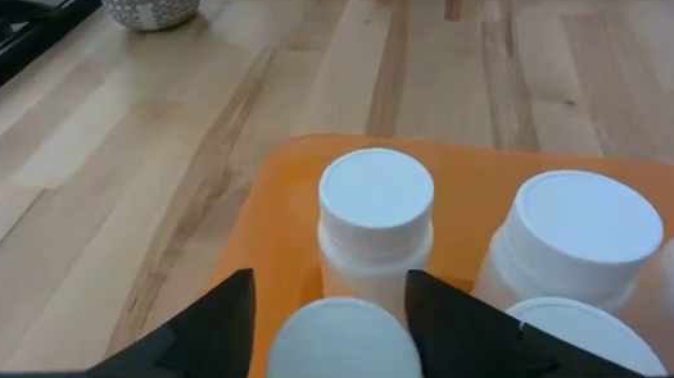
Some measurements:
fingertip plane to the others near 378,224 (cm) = 2.3
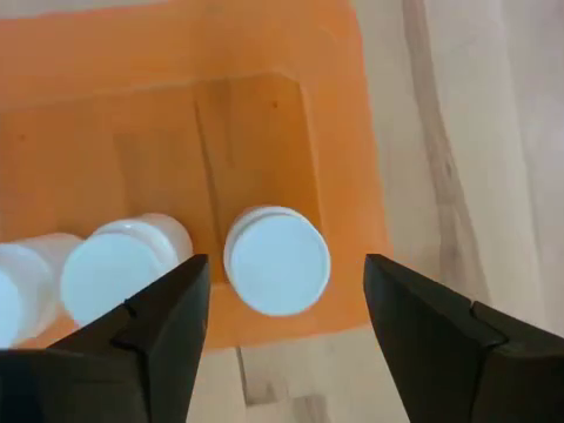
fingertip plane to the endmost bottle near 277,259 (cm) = 2.0
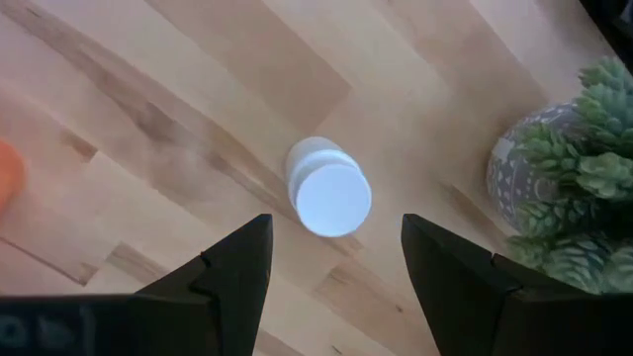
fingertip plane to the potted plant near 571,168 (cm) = 4.0
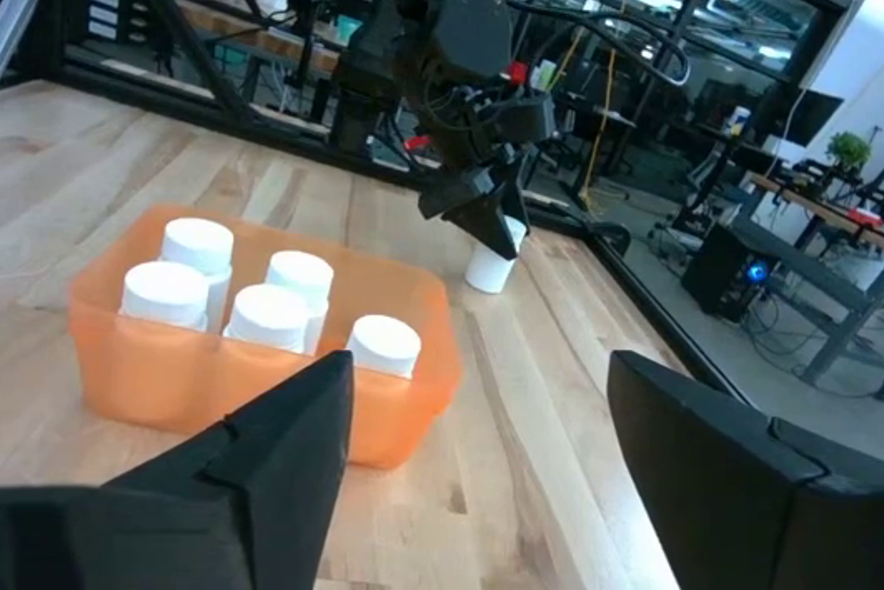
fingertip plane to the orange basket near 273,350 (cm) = 11.9
